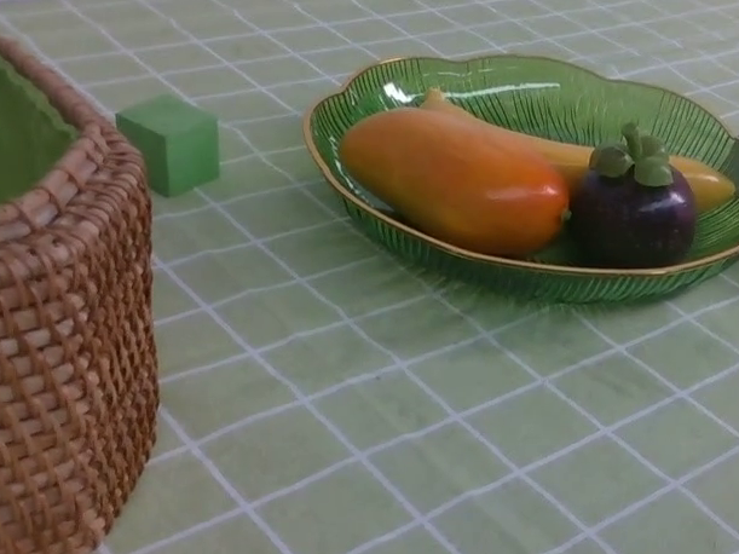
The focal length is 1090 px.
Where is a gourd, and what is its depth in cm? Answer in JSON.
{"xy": [461, 178], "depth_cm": 53.3}
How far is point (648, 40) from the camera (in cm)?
94.1
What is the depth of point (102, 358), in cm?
33.7
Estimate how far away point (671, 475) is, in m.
0.458
